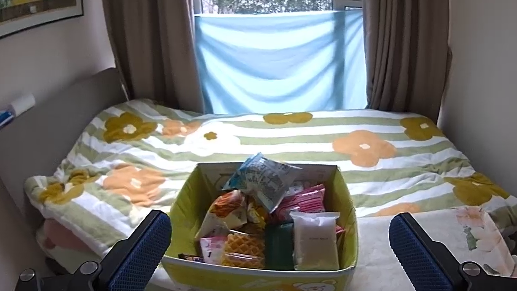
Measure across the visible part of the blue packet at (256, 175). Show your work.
True size ≈ 11.0 cm
Edge pixels: (237, 166), (288, 192)
Size in the image = √((288 - 237)² + (192 - 166)²) = 57 px
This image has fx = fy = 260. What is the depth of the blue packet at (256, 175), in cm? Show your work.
Distance from the camera = focal length × true size / size in the image = 260 × 11.0 / 57 = 50.2 cm
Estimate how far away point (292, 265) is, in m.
0.38
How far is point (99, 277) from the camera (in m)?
0.06
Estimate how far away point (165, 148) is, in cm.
120.6
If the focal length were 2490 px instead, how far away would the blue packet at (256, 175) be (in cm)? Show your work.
Distance from the camera = focal length × true size / size in the image = 2490 × 11.0 / 57 = 480.5 cm
